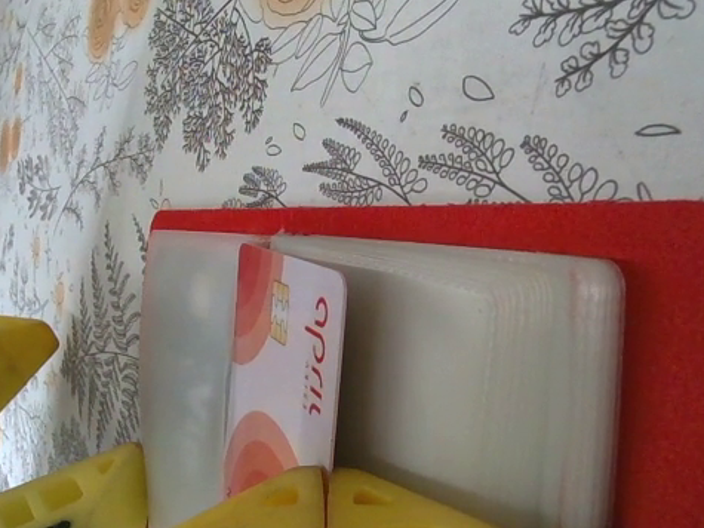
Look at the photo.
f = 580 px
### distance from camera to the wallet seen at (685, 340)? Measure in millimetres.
The camera is 65 mm from the wallet seen at (685, 340).

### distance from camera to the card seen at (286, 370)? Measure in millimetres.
The camera is 99 mm from the card seen at (286, 370).

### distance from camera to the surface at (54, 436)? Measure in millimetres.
The camera is 272 mm from the surface at (54, 436).

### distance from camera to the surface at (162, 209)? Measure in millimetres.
The camera is 173 mm from the surface at (162, 209).

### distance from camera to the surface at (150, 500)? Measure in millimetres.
The camera is 164 mm from the surface at (150, 500).

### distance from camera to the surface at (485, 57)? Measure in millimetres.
The camera is 93 mm from the surface at (485, 57).

